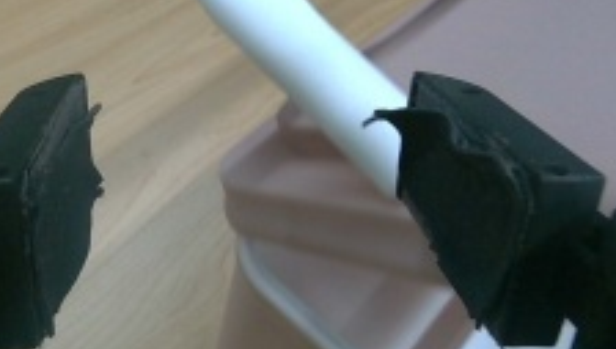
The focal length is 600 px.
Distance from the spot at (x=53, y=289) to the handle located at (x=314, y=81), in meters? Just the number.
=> 0.070
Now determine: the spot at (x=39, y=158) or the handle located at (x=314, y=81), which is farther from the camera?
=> handle located at (x=314, y=81)
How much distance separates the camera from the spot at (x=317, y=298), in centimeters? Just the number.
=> 19.4
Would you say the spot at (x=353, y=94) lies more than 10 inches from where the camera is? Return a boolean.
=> false
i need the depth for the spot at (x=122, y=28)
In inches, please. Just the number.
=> 16.4
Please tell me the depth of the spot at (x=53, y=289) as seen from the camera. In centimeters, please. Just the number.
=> 8.2
